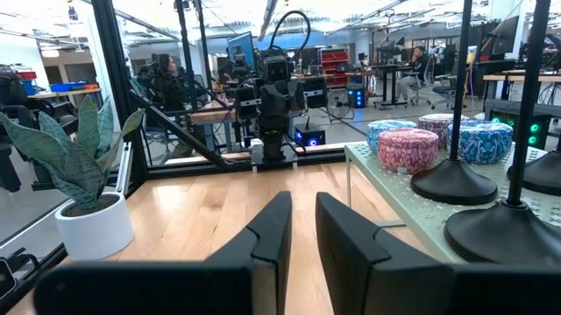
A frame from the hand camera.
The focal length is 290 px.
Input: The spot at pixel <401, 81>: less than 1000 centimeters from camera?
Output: Yes.
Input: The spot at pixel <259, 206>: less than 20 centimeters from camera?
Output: No.
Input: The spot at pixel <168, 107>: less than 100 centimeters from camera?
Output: No.
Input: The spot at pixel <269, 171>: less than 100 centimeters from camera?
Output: Yes.
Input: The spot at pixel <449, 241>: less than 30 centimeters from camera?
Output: Yes.
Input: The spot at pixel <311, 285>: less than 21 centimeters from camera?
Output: No.
